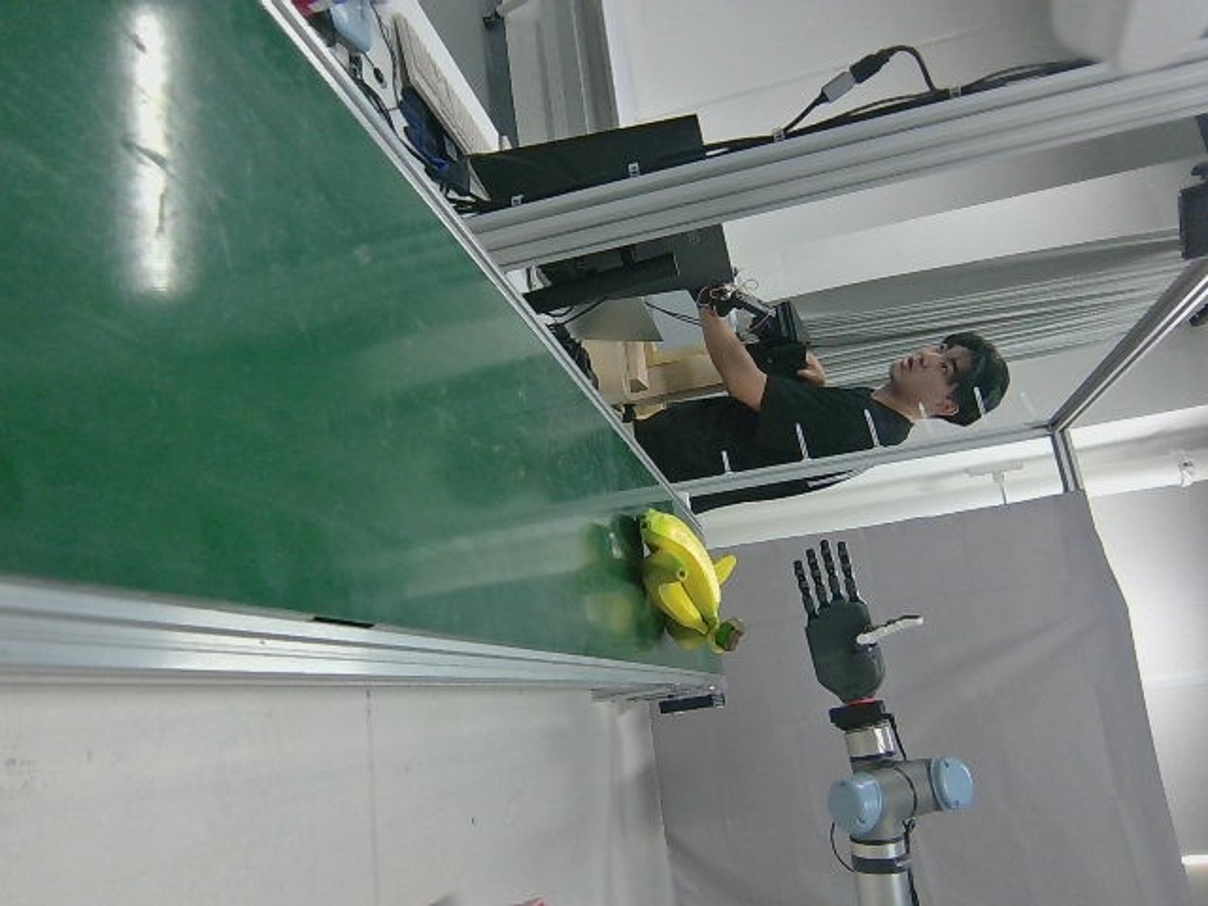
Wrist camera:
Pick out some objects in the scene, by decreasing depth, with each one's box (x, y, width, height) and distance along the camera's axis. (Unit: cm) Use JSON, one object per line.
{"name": "white keyboard", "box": [391, 11, 109, 142], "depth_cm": 135.7}
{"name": "yellow banana bunch", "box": [640, 510, 104, 141], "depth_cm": 102.4}

